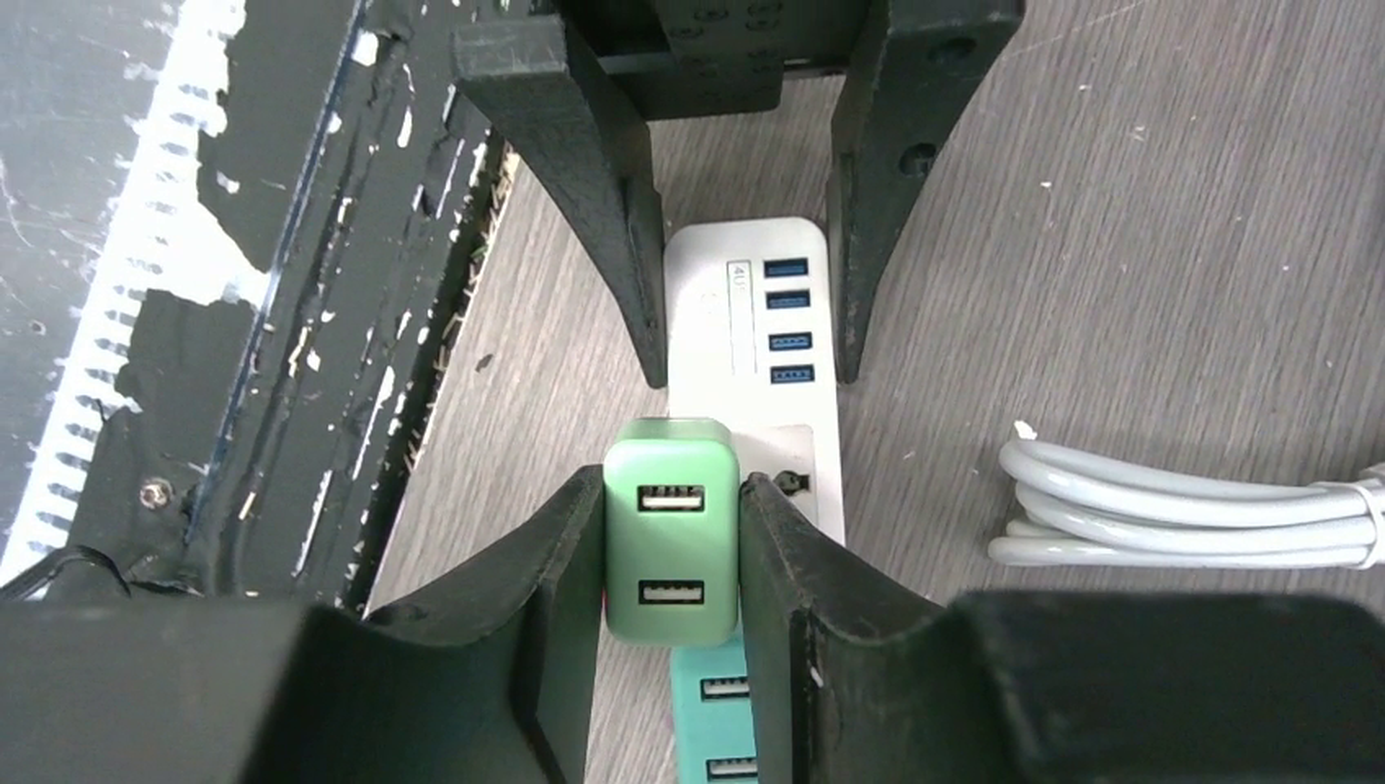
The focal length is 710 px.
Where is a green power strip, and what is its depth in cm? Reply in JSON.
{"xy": [670, 458], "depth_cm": 13.0}
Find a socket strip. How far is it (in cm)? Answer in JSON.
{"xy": [747, 281], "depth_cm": 20.7}
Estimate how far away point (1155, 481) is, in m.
0.20
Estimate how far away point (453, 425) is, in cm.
24.5
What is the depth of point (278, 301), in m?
0.25
